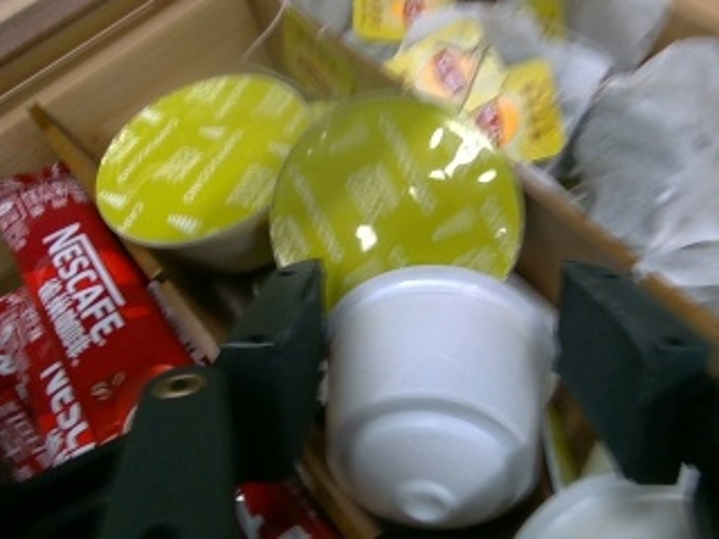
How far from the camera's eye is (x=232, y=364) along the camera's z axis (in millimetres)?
67

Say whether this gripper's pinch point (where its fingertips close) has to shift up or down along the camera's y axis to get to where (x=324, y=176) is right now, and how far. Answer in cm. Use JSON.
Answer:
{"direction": "up", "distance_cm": 2.7}

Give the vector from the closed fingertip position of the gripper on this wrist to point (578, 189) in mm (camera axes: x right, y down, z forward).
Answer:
(38, -28, 8)

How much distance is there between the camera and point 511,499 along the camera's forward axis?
8.1 cm

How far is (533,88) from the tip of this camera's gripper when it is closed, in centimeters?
6.6

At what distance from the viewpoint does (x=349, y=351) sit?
82mm

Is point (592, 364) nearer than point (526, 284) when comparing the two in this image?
Yes

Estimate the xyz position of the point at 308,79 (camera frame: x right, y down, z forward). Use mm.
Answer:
(-15, -57, 149)

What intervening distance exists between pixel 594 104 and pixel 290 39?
8.7 centimetres

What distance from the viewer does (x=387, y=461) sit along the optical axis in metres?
0.080

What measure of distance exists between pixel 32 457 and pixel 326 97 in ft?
0.377

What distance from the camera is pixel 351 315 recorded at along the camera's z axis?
3.35 inches

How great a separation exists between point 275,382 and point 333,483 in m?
0.030

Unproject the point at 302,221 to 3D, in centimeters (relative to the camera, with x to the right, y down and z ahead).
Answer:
(-1.2, -1.0, 10.3)

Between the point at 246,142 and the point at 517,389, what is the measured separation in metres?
0.081

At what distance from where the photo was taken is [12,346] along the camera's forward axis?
0.119 metres

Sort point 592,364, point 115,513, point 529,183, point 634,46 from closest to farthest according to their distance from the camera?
point 115,513 < point 592,364 < point 529,183 < point 634,46

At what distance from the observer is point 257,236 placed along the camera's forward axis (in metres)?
0.109

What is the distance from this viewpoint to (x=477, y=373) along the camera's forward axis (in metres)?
0.081

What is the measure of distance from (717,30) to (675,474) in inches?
4.32

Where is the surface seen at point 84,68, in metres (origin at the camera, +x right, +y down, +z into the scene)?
(-0.076, -0.056, 0.141)

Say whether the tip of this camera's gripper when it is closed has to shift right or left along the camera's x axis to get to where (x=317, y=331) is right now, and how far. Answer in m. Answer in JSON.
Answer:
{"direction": "left", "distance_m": 0.024}

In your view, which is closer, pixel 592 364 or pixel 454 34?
pixel 592 364

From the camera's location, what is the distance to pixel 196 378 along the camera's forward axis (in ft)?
0.217

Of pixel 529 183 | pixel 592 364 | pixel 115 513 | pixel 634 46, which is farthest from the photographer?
pixel 634 46

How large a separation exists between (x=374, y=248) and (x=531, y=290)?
4.4 centimetres
